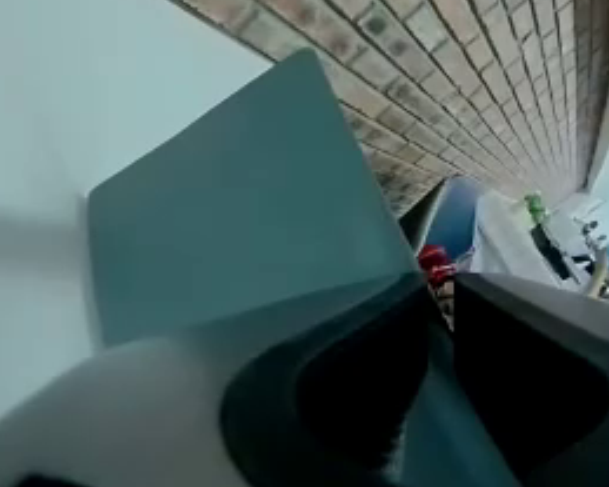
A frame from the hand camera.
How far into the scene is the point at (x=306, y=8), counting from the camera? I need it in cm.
40.8
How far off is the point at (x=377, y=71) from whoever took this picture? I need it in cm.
56.4
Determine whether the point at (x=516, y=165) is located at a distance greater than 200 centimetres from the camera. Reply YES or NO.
NO
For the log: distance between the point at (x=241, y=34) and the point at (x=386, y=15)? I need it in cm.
21.8
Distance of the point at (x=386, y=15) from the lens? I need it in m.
0.448
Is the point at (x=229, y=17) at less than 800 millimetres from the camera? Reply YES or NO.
YES
